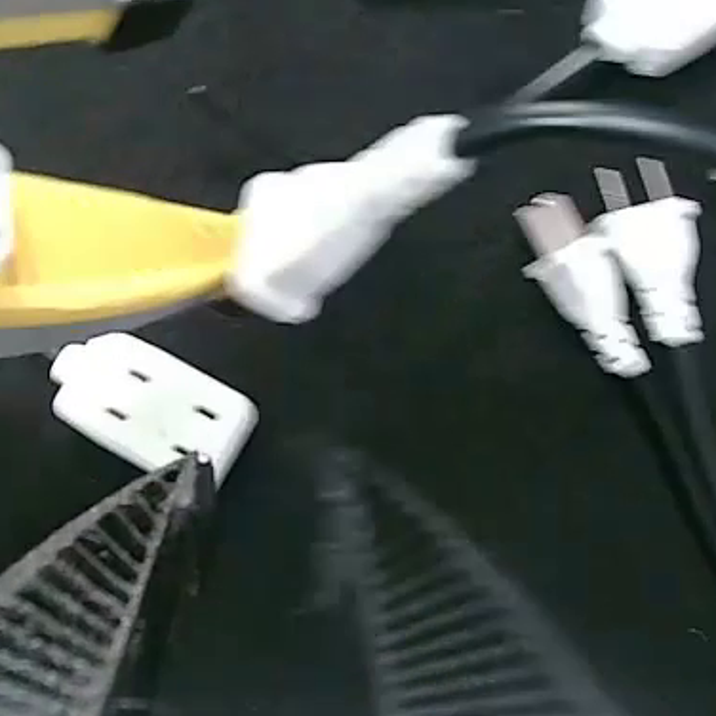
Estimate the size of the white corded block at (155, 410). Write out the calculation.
Real span ≈ 5.8 cm
Opposite edges: (57, 356), (237, 456)
Span in the image = √((237 − 57)² + (456 − 356)²) = 206 px
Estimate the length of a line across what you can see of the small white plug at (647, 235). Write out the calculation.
Real span ≈ 5.0 cm
Opposite edges: (646, 158), (649, 330)
Span in the image = √((649 − 646)² + (330 − 158)²) = 172 px
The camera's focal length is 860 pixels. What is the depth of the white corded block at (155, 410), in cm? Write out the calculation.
Distance = focal length × real span ÷ span in the image = 860 × 5.8 ÷ 206 = 24.2 cm
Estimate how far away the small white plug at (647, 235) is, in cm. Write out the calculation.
Distance = focal length × real span ÷ span in the image = 860 × 5.0 ÷ 172 = 25.0 cm
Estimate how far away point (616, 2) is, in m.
0.24
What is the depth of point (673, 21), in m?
0.23
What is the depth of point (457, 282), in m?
0.24
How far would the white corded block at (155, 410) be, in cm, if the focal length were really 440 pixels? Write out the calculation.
Distance = focal length × real span ÷ span in the image = 440 × 5.8 ÷ 206 = 12.4 cm
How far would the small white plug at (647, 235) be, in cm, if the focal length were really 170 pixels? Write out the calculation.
Distance = focal length × real span ÷ span in the image = 170 × 5.0 ÷ 172 = 4.9 cm
